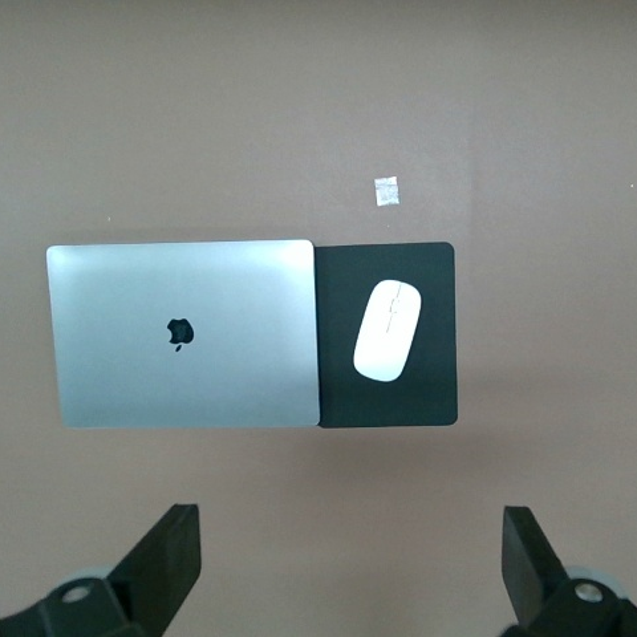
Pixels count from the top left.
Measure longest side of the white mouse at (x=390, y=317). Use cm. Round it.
11 centimetres
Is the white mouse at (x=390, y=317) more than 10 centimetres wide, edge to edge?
No
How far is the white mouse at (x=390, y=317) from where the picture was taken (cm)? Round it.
57 centimetres
